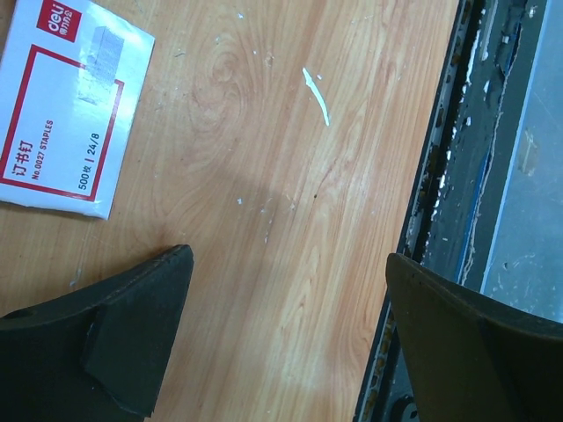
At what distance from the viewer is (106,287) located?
9.7 centimetres

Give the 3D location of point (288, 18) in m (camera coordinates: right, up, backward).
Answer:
(0.001, 0.098, -0.172)

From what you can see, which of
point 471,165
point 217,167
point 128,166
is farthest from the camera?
point 471,165

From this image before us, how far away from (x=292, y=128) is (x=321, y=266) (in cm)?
8.3

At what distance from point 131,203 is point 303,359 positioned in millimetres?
137

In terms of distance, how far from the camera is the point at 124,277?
0.105 meters

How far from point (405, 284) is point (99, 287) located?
3.93 inches

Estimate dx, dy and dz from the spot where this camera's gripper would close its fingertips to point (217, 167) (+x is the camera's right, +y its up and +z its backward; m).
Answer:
(-0.031, 0.040, -0.009)

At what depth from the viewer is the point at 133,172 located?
0.136 meters

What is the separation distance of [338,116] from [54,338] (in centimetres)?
17.5

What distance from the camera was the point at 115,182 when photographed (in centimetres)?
12.1

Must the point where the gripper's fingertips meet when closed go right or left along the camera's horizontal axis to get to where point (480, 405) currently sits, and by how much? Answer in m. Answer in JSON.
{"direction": "right", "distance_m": 0.044}

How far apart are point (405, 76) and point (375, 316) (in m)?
0.170

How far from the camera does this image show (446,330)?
3.58 inches

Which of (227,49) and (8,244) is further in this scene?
(227,49)

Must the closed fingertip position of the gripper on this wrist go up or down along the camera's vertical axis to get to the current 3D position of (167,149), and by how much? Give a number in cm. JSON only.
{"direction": "up", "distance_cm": 4.5}

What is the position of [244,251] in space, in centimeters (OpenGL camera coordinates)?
(-2.1, -1.8, -17.3)

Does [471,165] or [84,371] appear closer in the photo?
[84,371]

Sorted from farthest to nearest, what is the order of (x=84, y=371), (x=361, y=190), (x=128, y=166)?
(x=361, y=190) > (x=128, y=166) > (x=84, y=371)

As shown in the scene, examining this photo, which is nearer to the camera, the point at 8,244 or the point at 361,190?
the point at 8,244

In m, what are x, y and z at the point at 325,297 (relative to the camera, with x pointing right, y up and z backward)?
(0.024, -0.052, -0.213)

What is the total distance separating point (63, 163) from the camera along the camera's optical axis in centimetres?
11.0

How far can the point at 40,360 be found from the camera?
62 mm

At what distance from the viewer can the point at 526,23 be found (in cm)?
33.9

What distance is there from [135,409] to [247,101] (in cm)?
13.1

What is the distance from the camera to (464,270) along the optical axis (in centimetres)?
31.8

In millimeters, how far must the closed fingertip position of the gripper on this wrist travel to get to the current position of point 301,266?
50
